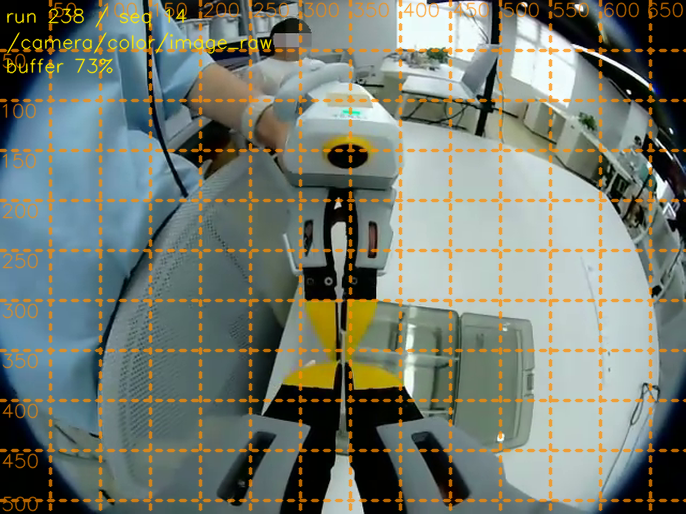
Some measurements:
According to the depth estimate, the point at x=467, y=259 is 30.8 cm from the camera.
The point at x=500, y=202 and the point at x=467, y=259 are 19.9 cm apart.
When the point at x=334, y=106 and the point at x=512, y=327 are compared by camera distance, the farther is the point at x=512, y=327.
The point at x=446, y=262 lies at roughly 30.7 cm from the camera.
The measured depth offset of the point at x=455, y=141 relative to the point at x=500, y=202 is 14.9 cm.
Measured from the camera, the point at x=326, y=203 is 15.7 cm away.
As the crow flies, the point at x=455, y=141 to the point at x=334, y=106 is 59.8 cm.
